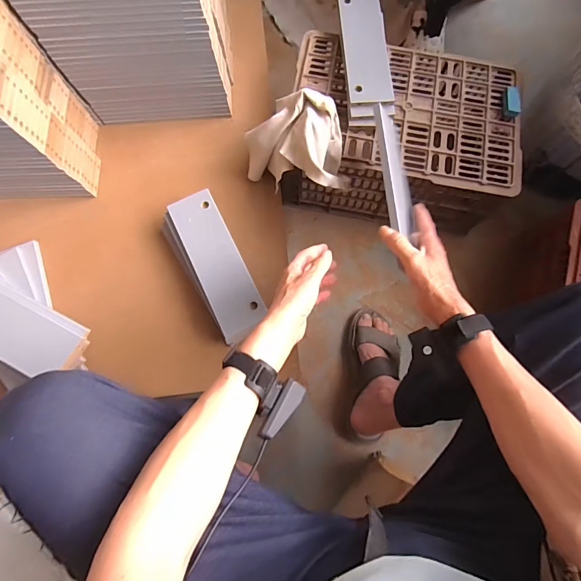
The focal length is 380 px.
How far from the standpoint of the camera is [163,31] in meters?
0.590

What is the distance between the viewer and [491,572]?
1.405 feet

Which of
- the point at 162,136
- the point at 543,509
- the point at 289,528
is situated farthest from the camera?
the point at 162,136

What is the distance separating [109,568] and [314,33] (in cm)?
83.7

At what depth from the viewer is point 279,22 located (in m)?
0.981

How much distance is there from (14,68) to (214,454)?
0.600 metres

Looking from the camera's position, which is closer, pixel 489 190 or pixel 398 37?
pixel 489 190

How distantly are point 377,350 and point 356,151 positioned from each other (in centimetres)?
39.6

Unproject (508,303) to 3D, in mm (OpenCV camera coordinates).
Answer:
(468, 23, 791)

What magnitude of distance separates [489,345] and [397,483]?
31.2 centimetres

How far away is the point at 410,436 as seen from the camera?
0.808 meters

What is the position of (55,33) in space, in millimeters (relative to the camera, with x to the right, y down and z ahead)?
(-372, -414, 588)

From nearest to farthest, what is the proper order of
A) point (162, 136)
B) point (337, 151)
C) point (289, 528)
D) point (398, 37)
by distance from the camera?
point (289, 528), point (337, 151), point (162, 136), point (398, 37)

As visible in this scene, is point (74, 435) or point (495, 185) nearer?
point (74, 435)

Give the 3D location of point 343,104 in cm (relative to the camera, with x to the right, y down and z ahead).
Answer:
(10.3, -36.0, 68.5)

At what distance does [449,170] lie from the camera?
2.190 ft

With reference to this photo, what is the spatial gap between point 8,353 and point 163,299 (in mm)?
234

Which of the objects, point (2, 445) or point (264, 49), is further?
point (264, 49)

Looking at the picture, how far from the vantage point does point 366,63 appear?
0.648 metres

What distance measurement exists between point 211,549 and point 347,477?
0.462 metres

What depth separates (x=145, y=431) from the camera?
0.425m

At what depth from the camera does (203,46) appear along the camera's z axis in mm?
606

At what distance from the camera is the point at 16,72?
1.810ft
